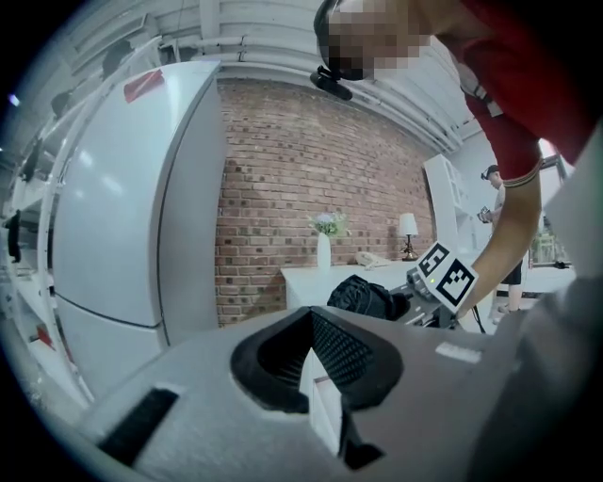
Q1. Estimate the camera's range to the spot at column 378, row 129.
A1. Approx. 123.2cm

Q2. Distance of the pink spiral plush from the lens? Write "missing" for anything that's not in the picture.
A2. missing

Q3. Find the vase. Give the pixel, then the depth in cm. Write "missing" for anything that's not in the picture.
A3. column 324, row 249, 74.7cm

